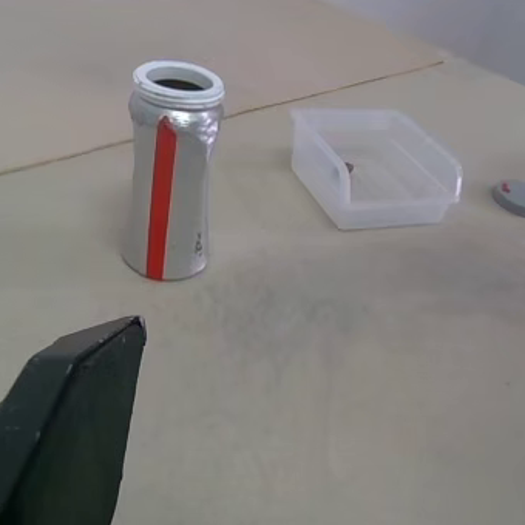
closer one? the box / the jar
A) the jar B) the box
A
How about the box, does it exceed 30cm across?
A) Yes B) No
B
